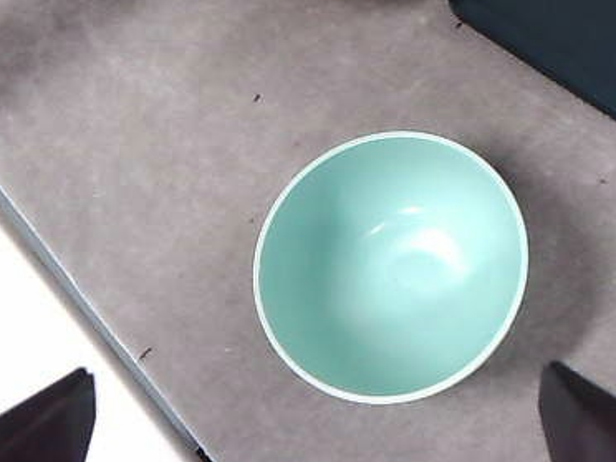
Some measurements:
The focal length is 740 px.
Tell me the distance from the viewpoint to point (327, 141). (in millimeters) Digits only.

412

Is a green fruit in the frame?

no

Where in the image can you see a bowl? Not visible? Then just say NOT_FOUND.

(391, 265)

